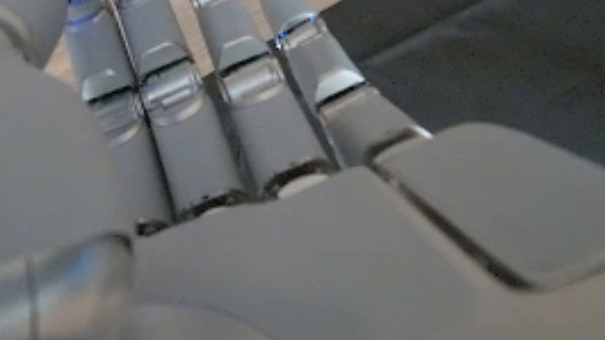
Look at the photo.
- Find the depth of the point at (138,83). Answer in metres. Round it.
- around 0.12 metres
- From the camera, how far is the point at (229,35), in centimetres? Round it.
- around 13 centimetres
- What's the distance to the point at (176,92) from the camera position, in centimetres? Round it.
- around 12 centimetres
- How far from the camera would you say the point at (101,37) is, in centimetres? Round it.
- around 12 centimetres
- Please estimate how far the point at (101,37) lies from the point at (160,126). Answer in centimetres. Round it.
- around 3 centimetres
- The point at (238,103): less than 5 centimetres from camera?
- nope
